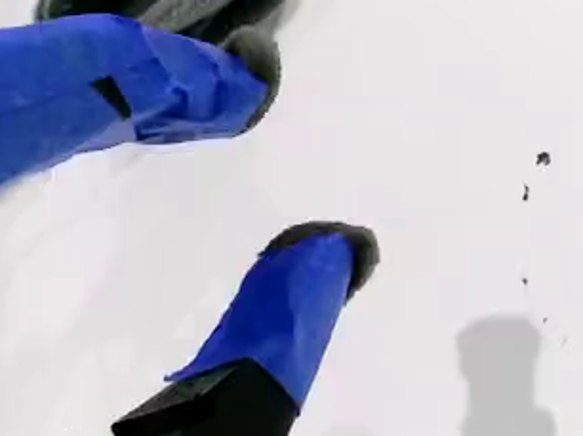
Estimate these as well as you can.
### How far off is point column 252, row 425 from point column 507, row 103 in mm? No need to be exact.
136 mm

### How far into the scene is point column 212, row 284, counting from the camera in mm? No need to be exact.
280 mm

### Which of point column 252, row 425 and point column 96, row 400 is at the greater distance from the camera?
point column 96, row 400

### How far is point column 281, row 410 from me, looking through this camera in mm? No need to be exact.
104 mm

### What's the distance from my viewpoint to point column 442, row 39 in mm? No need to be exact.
240 mm

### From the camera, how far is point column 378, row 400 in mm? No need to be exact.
210 mm

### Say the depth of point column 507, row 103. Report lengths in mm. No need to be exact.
210 mm

